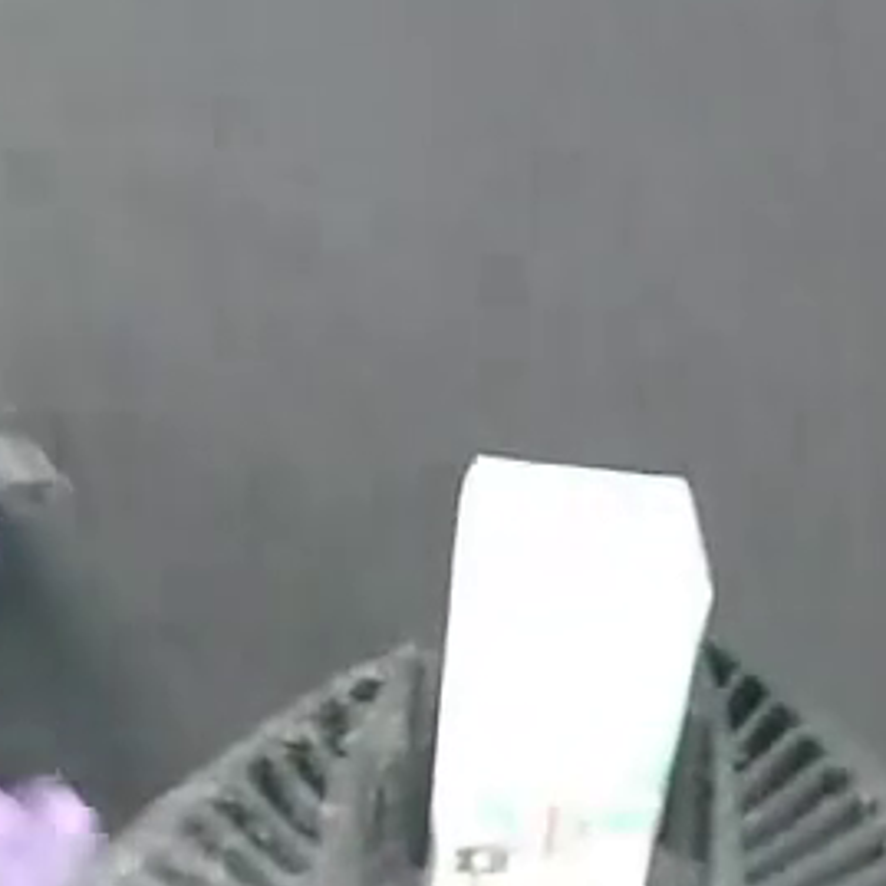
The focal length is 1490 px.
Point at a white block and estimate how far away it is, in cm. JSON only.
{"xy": [545, 818], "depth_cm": 11.7}
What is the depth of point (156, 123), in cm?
27.7
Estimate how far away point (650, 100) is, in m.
0.263
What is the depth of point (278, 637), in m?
0.254
